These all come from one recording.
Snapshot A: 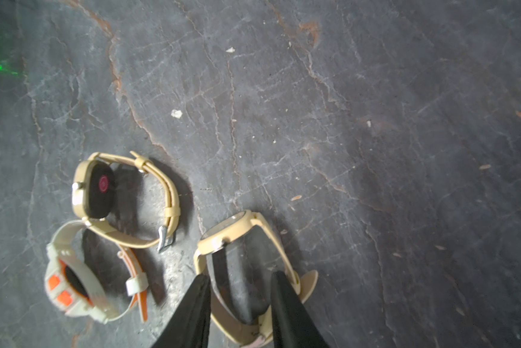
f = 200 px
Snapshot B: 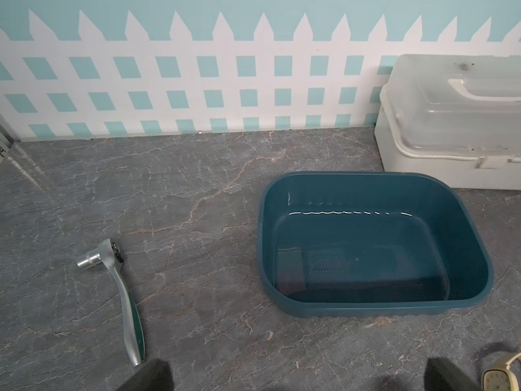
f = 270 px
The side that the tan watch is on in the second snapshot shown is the right.
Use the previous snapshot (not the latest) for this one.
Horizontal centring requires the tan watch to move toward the right.
